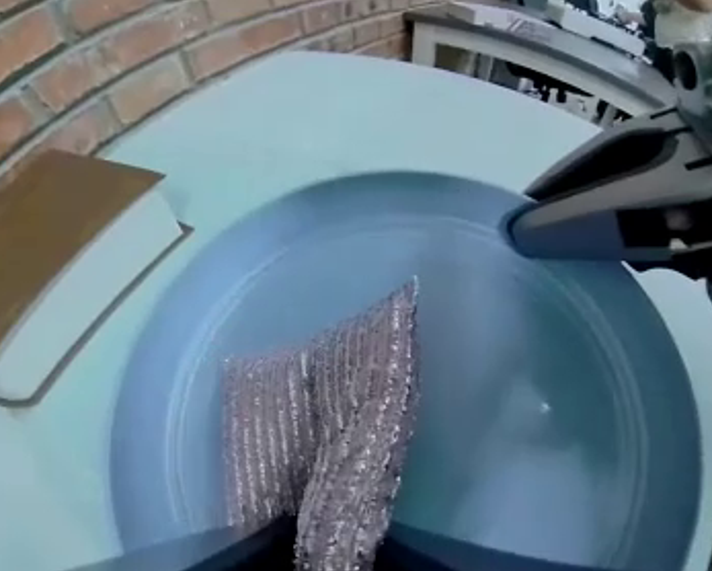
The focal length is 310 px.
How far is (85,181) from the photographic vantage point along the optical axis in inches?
6.96

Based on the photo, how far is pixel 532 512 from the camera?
10.2 centimetres

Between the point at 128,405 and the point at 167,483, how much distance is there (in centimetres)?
3.6

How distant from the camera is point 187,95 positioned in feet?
1.215

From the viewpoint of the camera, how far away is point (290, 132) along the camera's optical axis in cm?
28.3

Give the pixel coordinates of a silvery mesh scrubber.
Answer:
(329, 463)

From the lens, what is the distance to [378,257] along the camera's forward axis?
174mm

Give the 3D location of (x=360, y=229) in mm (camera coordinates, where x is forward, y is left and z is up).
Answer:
(178, -2, 31)

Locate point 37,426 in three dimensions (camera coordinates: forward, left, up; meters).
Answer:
(0.112, 0.184, -0.070)

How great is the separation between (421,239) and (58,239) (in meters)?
0.214

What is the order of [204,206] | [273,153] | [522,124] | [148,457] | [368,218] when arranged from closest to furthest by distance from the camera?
[148,457] → [368,218] → [204,206] → [273,153] → [522,124]

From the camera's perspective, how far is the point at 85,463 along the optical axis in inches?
4.09

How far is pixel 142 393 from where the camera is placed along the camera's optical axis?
0.105 metres

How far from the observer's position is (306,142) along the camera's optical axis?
26.9cm

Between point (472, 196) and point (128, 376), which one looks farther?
point (472, 196)

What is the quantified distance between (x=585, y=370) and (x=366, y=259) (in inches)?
4.96

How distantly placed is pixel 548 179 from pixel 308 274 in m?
0.139
